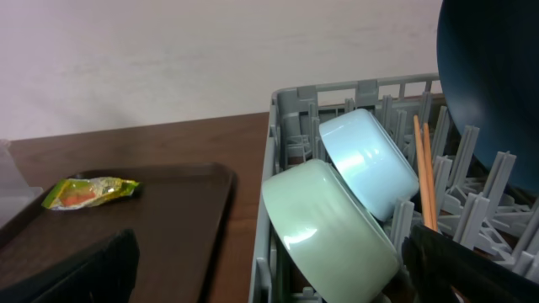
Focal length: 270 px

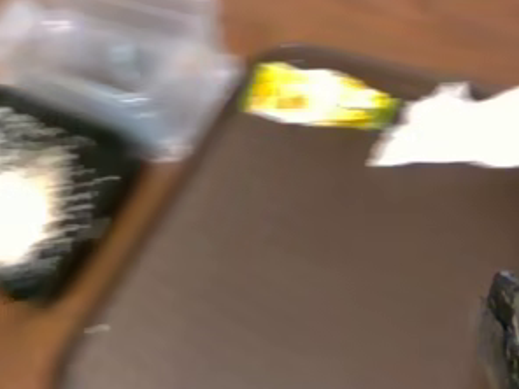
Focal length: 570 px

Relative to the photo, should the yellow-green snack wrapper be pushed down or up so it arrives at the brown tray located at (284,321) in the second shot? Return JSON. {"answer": "down"}
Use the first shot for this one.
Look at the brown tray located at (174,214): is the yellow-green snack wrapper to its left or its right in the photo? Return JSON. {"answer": "left"}
